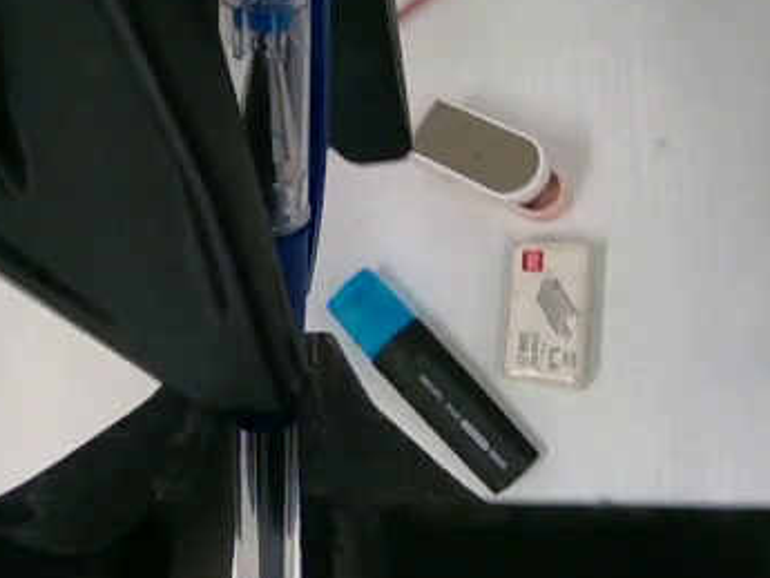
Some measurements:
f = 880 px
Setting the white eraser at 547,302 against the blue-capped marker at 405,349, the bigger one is the blue-capped marker.
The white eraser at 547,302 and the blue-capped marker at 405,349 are six centimetres apart.
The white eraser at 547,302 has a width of three centimetres.
